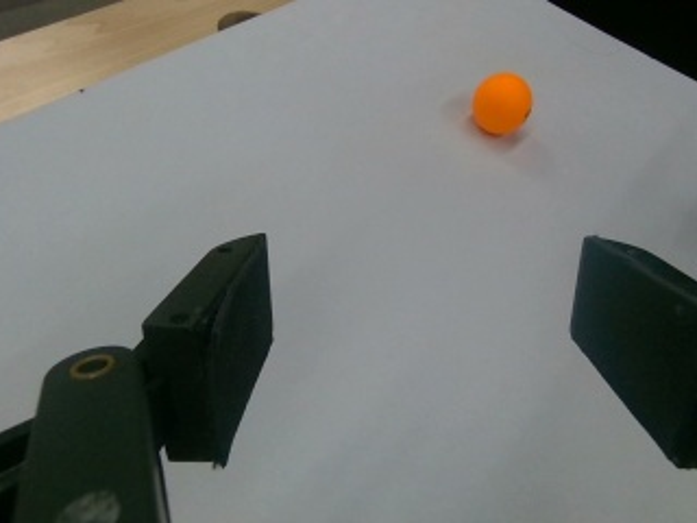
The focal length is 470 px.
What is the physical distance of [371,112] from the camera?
32.6 cm

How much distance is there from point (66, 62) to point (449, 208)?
29.2 cm

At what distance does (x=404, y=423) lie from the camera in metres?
0.212

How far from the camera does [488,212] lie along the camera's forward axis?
28.9 centimetres

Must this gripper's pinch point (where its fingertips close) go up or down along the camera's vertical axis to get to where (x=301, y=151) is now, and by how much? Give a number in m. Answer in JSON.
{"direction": "up", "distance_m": 0.070}

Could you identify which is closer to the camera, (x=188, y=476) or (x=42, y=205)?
(x=188, y=476)

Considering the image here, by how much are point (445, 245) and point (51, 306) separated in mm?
200

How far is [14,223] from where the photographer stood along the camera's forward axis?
245mm

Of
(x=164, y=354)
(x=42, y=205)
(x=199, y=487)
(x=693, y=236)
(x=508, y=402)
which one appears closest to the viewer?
(x=164, y=354)

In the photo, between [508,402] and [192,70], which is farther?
[192,70]

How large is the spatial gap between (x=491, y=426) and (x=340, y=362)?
0.076m

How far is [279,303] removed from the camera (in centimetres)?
23.8

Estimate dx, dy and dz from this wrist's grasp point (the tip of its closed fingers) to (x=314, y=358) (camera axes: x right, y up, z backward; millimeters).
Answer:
(-32, -44, -113)

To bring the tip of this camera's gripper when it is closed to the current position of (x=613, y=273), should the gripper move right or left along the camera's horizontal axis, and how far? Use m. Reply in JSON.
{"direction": "right", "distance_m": 0.036}

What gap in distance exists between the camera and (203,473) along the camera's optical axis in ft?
0.631

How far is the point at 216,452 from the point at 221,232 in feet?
0.633

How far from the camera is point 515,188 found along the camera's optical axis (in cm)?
30.4

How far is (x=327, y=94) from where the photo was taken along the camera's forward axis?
0.329m

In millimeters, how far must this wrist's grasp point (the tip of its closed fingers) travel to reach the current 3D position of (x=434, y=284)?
148

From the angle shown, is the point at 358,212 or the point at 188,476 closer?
the point at 188,476

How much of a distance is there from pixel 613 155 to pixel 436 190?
149mm

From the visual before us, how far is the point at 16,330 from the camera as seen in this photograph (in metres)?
0.216

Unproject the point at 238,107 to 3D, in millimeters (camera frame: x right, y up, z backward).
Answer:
(-71, 100, -311)

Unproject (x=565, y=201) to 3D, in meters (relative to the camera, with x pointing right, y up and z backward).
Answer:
(0.143, 0.040, -0.304)

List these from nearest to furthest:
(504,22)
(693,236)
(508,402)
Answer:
(508,402) < (693,236) < (504,22)

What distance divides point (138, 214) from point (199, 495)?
0.145 m

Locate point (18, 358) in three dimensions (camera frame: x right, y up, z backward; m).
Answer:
(-0.141, -0.042, -0.210)
